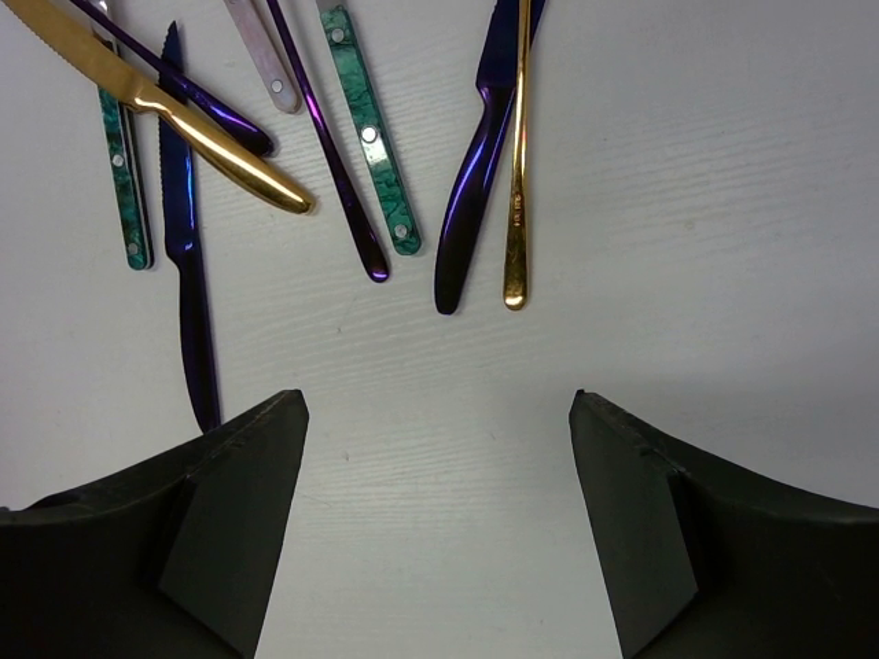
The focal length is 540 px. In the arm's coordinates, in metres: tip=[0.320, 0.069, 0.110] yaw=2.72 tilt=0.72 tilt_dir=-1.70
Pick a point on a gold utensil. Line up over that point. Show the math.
Gold utensil: at (50, 24)
Spot straight below the gripper: (495, 333)
Error right in the picture ≈ -0.221 m
Error up in the picture ≈ 0.151 m
Picture right, in the arm's axes = (cos(yaw), sin(yaw)) = (cos(2.72), sin(2.72)) = (-0.912, 0.409)
Picture up, in the arm's axes = (-sin(yaw), cos(yaw)) = (-0.409, -0.912)
Move = error right · picture right + error up · picture up = -0.221 · (-0.912, 0.409) + 0.151 · (-0.409, -0.912) = (0.140, -0.228) m
Target = tip + move = (0.320, 0.069) + (0.140, -0.228) = (0.460, -0.159) m
Distance to move = √(0.140² + (-0.228)²) = 0.268 m
Lined up to begin with (within 0.02 m)? 0.268 ≥ 0.02, so no
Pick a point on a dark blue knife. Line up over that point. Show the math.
Dark blue knife: at (496, 78)
Spot straight below the gripper: (495, 333)
Error right in the picture ≈ 0.001 m
Error up in the picture ≈ 0.111 m
Picture right, in the arm's axes = (cos(yaw), sin(yaw)) = (cos(2.72), sin(2.72)) = (-0.912, 0.409)
Picture up, in the arm's axes = (-sin(yaw), cos(yaw)) = (-0.409, -0.912)
Move = error right · picture right + error up · picture up = 0.001 · (-0.912, 0.409) + 0.111 · (-0.409, -0.912) = (-0.046, -0.101) m
Target = tip + move = (0.320, 0.069) + (-0.046, -0.101) = (0.274, -0.032) m
Distance to move = √((-0.046)² + (-0.101)²) = 0.111 m
Lined up to begin with (within 0.02 m)? 0.111 ≥ 0.02, so no
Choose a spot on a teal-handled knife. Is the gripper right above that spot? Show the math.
Teal-handled knife: at (374, 136)
Spot straight below the gripper: (495, 333)
Error right in the picture ≈ -0.054 m
Error up in the picture ≈ 0.090 m
Picture right, in the arm's axes = (cos(yaw), sin(yaw)) = (cos(2.72), sin(2.72)) = (-0.912, 0.409)
Picture up, in the arm's axes = (-sin(yaw), cos(yaw)) = (-0.409, -0.912)
Move = error right · picture right + error up · picture up = -0.054 · (-0.912, 0.409) + 0.090 · (-0.409, -0.912) = (0.012, -0.104) m
Target = tip + move = (0.320, 0.069) + (0.012, -0.104) = (0.332, -0.035) m
Distance to move = √(0.012² + (-0.104)²) = 0.105 m
Lined up (within 0.02 m)? 0.105 ≥ 0.02, so no
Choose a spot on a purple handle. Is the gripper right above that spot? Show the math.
Purple handle: at (242, 129)
Spot straight below the gripper: (495, 333)
Error right in the picture ≈ -0.123 m
Error up in the picture ≈ 0.096 m
Picture right, in the arm's axes = (cos(yaw), sin(yaw)) = (cos(2.72), sin(2.72)) = (-0.912, 0.409)
Picture up, in the arm's axes = (-sin(yaw), cos(yaw)) = (-0.409, -0.912)
Move = error right · picture right + error up · picture up = -0.123 · (-0.912, 0.409) + 0.096 · (-0.409, -0.912) = (0.073, -0.138) m
Target = tip + move = (0.320, 0.069) + (0.073, -0.138) = (0.393, -0.069) m
Distance to move = √(0.073² + (-0.138)²) = 0.156 m
Lined up (within 0.02 m)? 0.156 ≥ 0.02, so no
